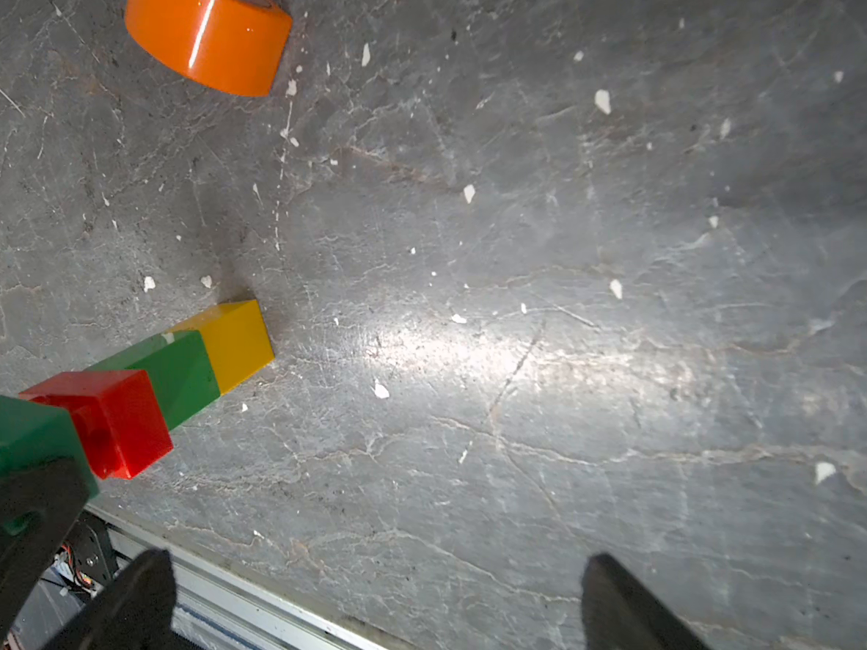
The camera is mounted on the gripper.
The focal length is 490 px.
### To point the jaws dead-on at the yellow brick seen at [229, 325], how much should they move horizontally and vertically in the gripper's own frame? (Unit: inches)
The gripper should go 3.0 inches left and 1.2 inches down.

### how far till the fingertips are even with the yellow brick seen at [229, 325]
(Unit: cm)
14.4 centimeters.

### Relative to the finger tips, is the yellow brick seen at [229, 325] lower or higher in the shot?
The yellow brick seen at [229, 325] is higher in the shot.

